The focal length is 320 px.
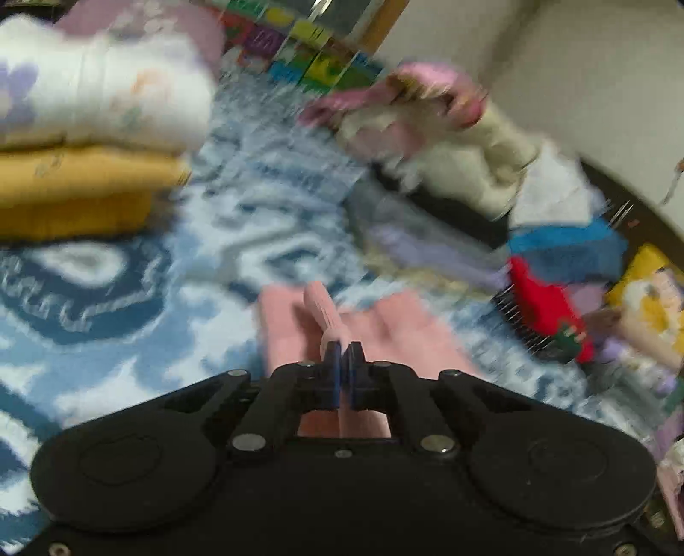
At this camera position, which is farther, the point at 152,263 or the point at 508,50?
the point at 508,50

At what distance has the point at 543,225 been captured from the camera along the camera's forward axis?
0.868 metres

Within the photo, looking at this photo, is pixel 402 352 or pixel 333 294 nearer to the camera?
pixel 402 352

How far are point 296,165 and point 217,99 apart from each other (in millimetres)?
430

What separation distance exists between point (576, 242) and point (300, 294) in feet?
3.087

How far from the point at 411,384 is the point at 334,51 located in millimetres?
1630

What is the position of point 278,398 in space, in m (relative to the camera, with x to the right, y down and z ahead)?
(-0.017, 0.033, 0.080)

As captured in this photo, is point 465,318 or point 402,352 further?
point 465,318

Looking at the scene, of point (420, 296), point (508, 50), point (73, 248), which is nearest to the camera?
point (73, 248)

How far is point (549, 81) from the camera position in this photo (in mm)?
1216

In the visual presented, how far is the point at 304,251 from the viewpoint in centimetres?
33.0

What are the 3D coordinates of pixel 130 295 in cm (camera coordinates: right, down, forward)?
(-13.7, 1.2, 17.2)

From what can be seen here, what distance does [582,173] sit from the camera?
3.407 ft

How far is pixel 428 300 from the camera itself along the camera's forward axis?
0.398 meters

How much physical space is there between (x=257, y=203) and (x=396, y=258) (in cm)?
17.4

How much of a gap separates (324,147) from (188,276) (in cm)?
70.4

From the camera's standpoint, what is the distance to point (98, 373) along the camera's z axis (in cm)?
12.3

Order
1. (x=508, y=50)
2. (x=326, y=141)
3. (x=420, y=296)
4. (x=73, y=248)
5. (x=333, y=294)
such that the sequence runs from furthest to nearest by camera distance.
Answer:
(x=508, y=50) > (x=326, y=141) > (x=420, y=296) > (x=333, y=294) > (x=73, y=248)

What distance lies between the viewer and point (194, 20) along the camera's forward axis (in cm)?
70.7

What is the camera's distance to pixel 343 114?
3.058 ft

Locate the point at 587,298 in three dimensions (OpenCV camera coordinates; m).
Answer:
(0.690, 0.063, 0.708)

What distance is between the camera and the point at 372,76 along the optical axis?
1408 mm

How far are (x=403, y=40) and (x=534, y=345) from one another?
5.405 ft
